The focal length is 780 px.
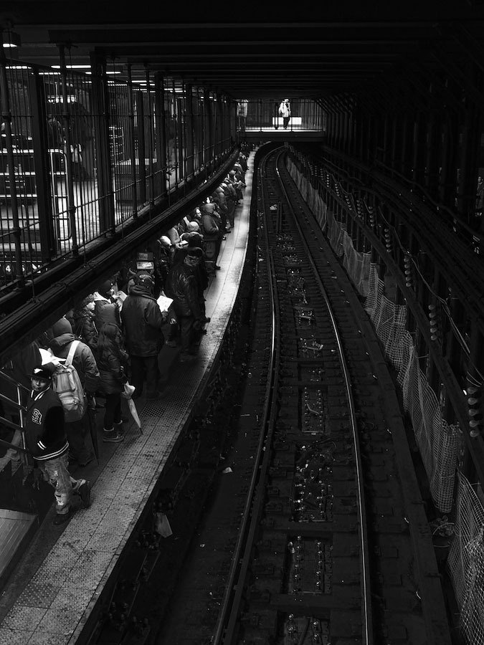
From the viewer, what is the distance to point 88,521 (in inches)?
280

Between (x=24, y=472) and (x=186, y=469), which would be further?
(x=186, y=469)

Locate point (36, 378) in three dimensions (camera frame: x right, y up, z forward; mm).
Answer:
(-1737, -471, 6648)

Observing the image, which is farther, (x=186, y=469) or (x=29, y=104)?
(x=186, y=469)

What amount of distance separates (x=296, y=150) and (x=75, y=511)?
42095 mm

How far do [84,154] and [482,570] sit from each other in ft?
20.4

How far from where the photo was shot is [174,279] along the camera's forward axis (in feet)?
37.3

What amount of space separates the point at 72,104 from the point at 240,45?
8.03 feet

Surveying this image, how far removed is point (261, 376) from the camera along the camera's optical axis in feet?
45.3

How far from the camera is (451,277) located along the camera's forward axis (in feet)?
26.7

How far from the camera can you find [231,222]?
25.6 m

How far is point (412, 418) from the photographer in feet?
35.3

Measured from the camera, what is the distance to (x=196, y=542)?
27.8ft

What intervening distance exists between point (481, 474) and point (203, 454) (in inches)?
185

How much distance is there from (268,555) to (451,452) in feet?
7.31

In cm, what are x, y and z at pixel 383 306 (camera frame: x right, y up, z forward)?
(269, 31, 1496)

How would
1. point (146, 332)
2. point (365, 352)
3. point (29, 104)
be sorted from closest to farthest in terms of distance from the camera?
point (29, 104)
point (146, 332)
point (365, 352)

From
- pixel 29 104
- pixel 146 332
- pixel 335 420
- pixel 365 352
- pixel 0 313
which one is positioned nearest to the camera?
pixel 0 313

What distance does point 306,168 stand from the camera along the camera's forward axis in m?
40.1

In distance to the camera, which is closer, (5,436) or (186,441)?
(5,436)

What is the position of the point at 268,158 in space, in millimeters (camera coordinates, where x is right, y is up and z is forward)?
(2320, 14327, 68625)

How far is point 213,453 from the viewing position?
10.4m

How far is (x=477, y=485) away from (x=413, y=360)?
3.41 m
